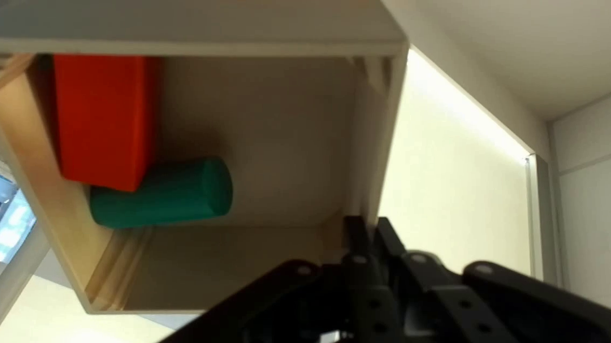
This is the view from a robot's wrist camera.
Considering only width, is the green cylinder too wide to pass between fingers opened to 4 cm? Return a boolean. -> False
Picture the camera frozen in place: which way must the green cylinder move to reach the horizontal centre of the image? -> Right.
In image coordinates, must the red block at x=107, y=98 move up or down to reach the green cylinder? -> Down.
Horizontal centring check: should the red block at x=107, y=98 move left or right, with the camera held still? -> Right.
